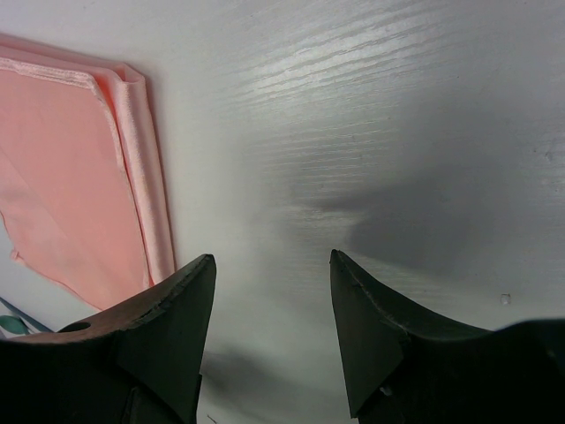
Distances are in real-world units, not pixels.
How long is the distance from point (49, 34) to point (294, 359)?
0.24 metres

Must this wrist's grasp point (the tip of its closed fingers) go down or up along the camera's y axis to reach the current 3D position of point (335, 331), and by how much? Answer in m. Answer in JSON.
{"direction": "down", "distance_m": 0.043}

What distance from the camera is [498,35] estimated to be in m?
0.10

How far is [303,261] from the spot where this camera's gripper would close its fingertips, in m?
0.03

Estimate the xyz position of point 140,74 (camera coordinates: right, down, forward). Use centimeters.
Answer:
(-7.2, -7.1, 17.5)

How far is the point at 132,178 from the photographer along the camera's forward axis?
7.90 inches

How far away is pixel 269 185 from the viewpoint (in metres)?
0.16

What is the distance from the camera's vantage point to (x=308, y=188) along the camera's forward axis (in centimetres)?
15.3

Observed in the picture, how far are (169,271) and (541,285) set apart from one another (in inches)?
8.10

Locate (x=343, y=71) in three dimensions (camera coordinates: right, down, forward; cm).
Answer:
(2.1, -5.1, 12.3)

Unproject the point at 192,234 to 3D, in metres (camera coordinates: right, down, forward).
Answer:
(-0.056, 0.012, 0.212)

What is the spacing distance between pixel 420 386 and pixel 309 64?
111mm

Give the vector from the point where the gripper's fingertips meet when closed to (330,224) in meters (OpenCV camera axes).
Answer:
(0.026, -0.015, 0.006)

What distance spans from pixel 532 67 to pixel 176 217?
0.18 meters

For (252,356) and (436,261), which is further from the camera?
(252,356)

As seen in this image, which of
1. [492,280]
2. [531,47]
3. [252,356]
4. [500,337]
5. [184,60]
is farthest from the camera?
[252,356]

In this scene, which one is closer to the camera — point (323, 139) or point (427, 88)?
point (427, 88)

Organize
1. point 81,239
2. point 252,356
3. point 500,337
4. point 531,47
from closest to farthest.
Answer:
point 500,337, point 531,47, point 252,356, point 81,239

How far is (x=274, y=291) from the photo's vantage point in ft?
0.64

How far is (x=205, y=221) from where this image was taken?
20.0 cm

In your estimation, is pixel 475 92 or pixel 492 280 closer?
pixel 475 92

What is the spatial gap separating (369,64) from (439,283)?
0.09 metres

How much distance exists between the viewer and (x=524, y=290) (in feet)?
0.41

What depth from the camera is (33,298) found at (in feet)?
1.50

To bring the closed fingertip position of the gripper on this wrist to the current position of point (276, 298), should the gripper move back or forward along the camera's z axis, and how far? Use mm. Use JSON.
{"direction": "forward", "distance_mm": 49}

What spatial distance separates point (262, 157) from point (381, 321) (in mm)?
101

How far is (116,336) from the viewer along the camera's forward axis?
0.06m
